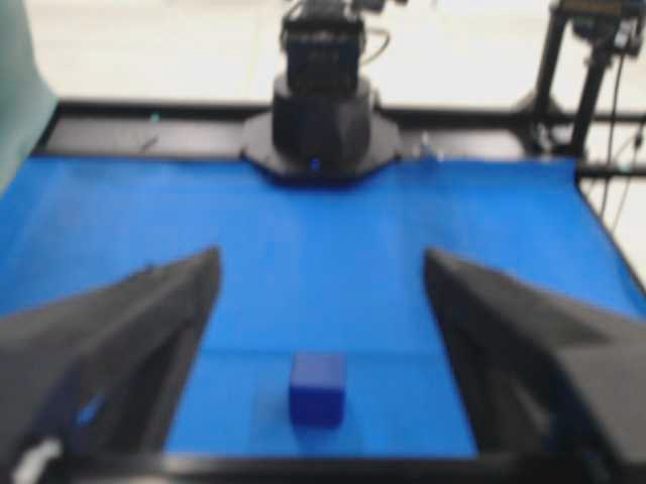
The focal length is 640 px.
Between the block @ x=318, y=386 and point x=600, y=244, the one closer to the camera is the block @ x=318, y=386.
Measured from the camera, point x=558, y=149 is 83 centimeters away.
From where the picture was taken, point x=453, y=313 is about 14 centimeters away.
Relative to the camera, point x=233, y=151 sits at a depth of 79 centimeters.
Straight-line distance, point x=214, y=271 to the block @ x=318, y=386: 30 centimeters.
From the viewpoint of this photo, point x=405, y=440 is 46 centimeters away.
